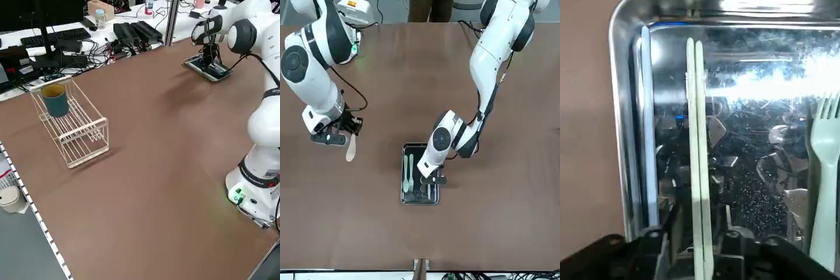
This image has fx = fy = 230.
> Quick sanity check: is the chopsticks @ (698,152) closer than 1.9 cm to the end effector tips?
no
